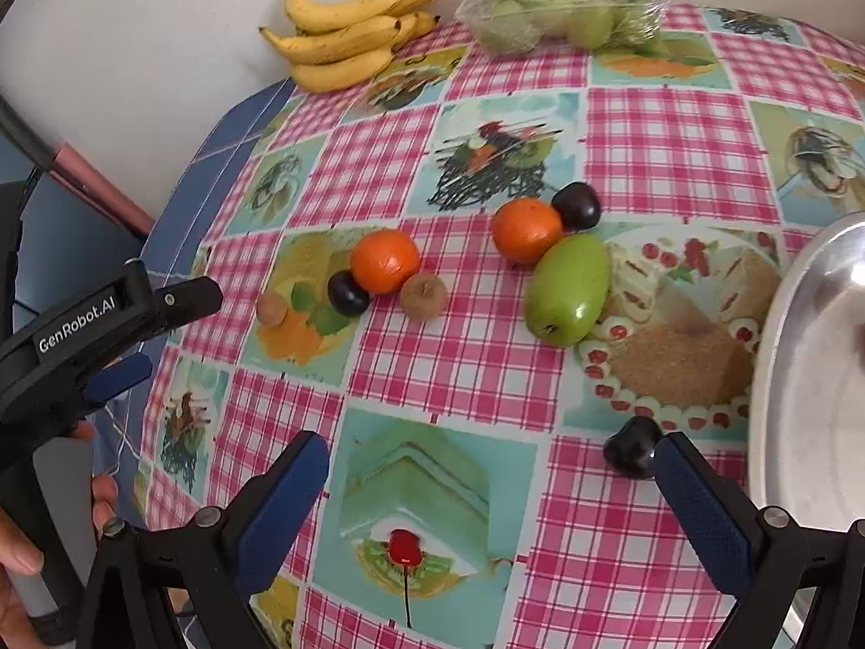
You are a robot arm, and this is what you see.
**If a person has spotted the green fruit at pixel [569, 288], is looking rightward in the picture the right advice for finding the brown fruit at pixel [422, 297]?
(A) no (B) yes**
(A) no

**If something were placed exactly halfway between the green fruit at pixel [569, 288] and the brown fruit at pixel [422, 297], would it appear to the left of the green fruit at pixel [569, 288]?
(A) yes (B) no**
(A) yes

